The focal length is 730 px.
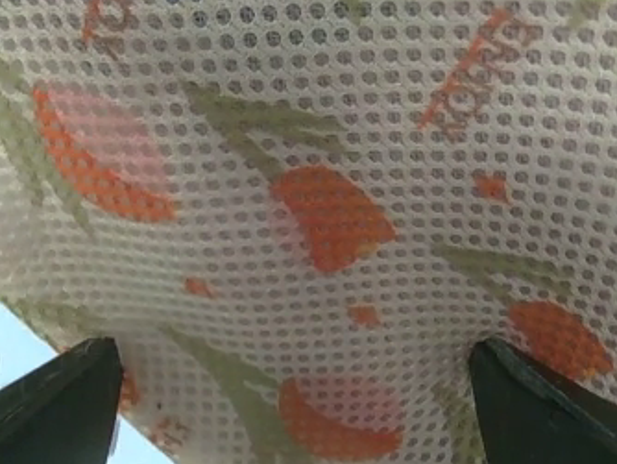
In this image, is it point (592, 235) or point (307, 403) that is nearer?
point (592, 235)

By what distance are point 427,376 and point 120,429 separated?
3.45 inches

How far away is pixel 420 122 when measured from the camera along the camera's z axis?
111 millimetres

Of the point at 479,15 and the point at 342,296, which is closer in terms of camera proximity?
the point at 479,15

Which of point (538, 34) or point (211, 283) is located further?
point (211, 283)

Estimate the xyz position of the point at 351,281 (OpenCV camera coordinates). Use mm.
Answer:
(8, 9, 128)

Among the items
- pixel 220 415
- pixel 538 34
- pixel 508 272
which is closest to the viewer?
pixel 538 34

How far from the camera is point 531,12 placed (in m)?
0.098

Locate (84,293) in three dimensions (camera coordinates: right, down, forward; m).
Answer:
(-0.044, 0.012, 0.141)

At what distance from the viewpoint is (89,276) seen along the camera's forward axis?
13.8 centimetres

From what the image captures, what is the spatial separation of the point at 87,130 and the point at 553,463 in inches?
3.45

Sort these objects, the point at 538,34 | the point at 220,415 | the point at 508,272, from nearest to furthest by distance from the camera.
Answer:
the point at 538,34 < the point at 508,272 < the point at 220,415

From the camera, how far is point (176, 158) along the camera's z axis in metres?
0.118

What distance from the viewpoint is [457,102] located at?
0.108 metres

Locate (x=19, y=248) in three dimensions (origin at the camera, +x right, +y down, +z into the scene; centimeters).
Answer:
(-5.5, 0.3, 13.7)

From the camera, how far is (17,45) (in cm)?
11.2

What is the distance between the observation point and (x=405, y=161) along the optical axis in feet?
0.377

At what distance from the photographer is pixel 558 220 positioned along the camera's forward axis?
0.368 feet

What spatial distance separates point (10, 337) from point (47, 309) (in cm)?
4.7

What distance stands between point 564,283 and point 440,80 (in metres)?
0.039

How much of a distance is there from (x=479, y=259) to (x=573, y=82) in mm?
34

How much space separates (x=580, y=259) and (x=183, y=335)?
0.073 m

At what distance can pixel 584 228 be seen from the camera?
0.362ft
